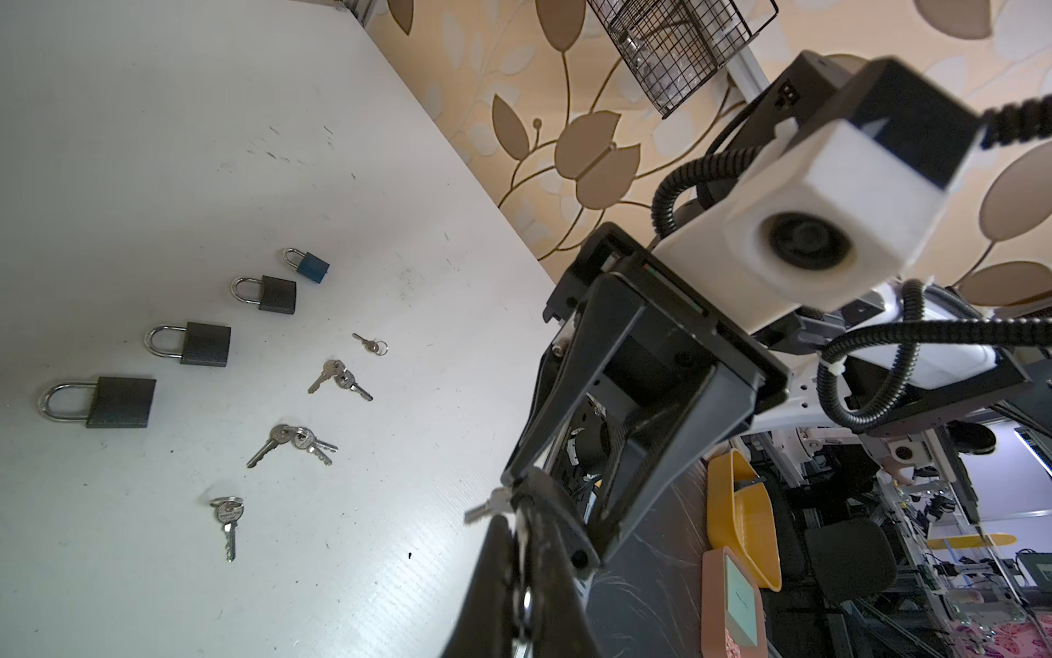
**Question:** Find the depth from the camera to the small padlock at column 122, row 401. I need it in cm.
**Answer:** 25.1 cm

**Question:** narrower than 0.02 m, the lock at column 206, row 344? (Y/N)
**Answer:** N

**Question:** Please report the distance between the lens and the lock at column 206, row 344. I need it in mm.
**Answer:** 295 mm

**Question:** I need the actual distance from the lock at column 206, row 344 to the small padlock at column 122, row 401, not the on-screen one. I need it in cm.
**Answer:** 5.9 cm

